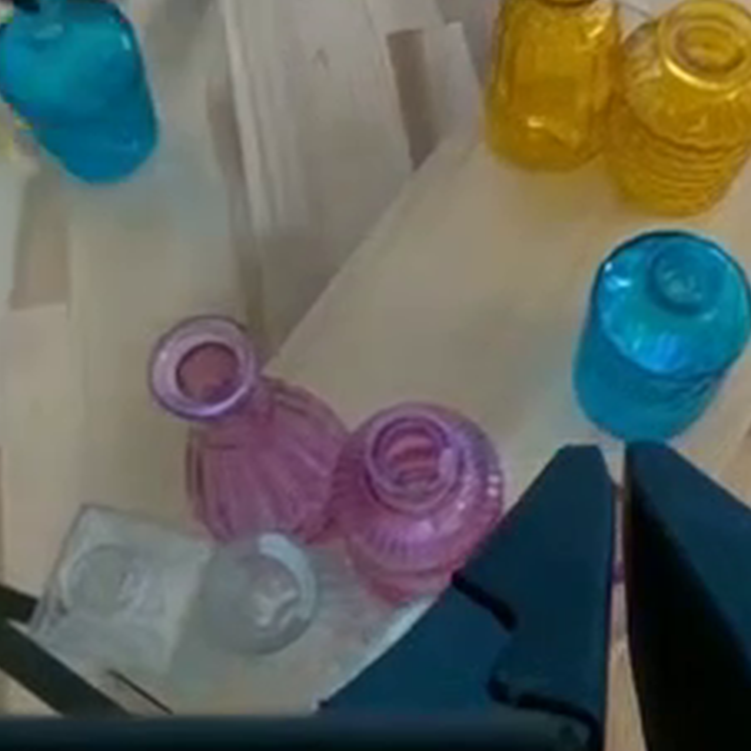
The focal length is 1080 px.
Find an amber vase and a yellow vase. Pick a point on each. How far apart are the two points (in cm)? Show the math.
Amber vase: pixel (696, 114), depth ≈ 44.9 cm
Yellow vase: pixel (553, 48), depth ≈ 46.1 cm
Difference across the image ≈ 6.6 cm
Depth difference = 46.1 − 44.9 = 1.2 cm
Distance = √(difference across the image² + depth difference²) = √(6.6² + 1.2²) = 6.7 cm
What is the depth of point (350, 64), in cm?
60.9
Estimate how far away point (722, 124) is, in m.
0.45
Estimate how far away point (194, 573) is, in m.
0.38
